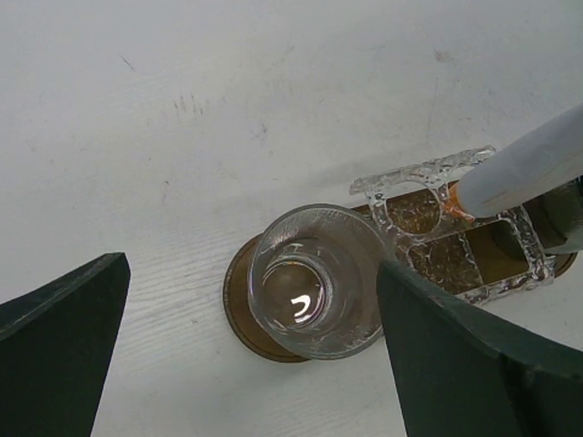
Q1. is point 469,144 further away than 800 millimetres from cam
Answer yes or no.
A1. no

Q2. Now determine: point 253,427 or point 562,31, which is farther from the camera?
A2. point 562,31

Q3. What's the range from the camera to point 421,82 (millimetres)? Number only.
A3. 457

